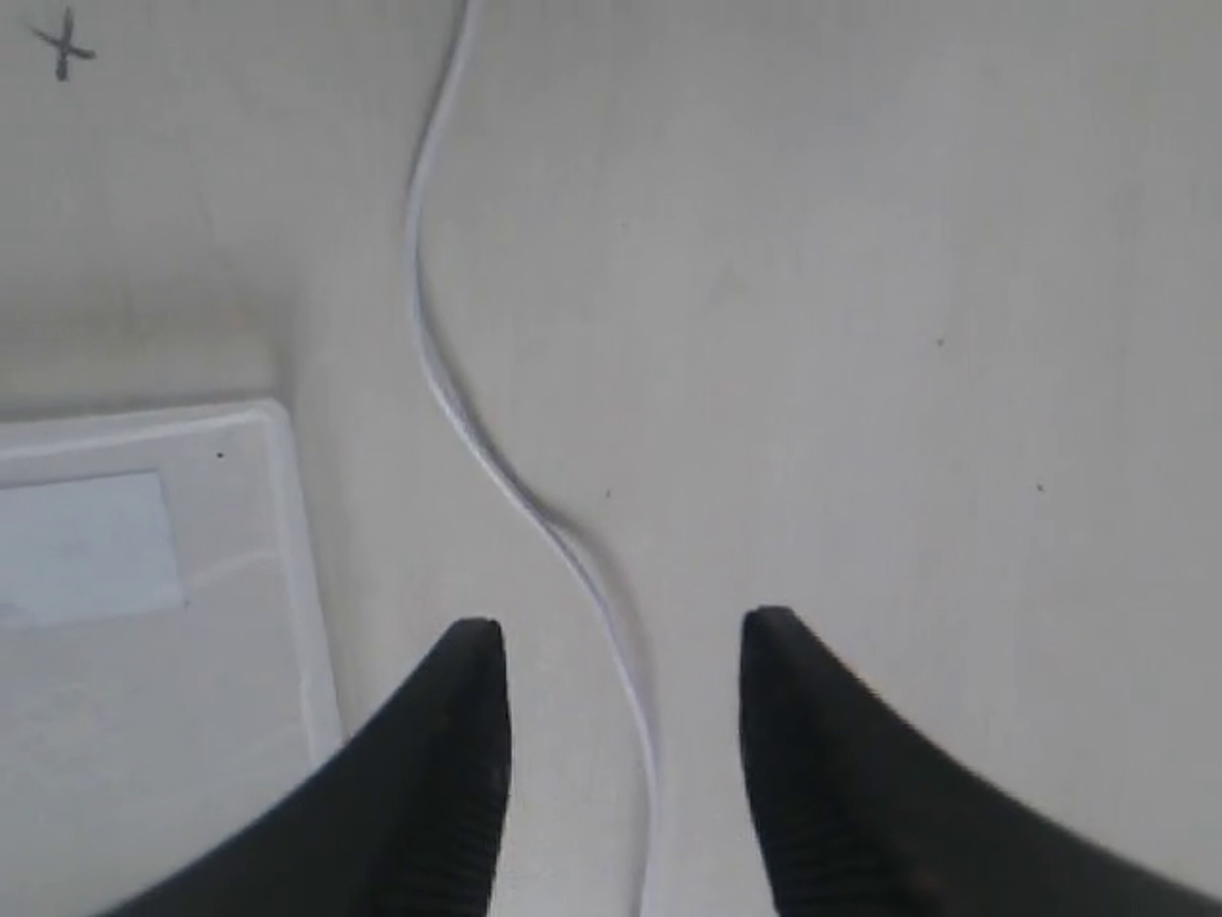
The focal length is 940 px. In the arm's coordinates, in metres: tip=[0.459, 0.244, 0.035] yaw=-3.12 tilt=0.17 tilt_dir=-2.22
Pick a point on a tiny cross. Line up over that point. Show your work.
Tiny cross: at (62, 42)
Spot straight below the gripper: (578, 525)
Offset right in the picture ~ -0.085 m
Offset up in the picture ~ 0.083 m
Picture right, in the arm's axes = (cos(yaw), sin(yaw)) = (cos(-3.12), sin(-3.12)) = (-1.000, -0.022)
Picture up, in the arm's axes = (-sin(yaw), cos(yaw)) = (0.022, -1.000)
Move = offset right * picture right + offset up * picture up = -0.085 * (-1.000, -0.022) + 0.083 * (0.022, -1.000) = (0.087, -0.081) m
Target = tip + move = (0.459, 0.244) + (0.087, -0.081) = (0.546, 0.163) m
Length of the move = sqrt(0.087**2 + (-0.081)**2) = 0.119 m
Already lined up (within 0.02 m)? 0.119 >= 0.02, so no
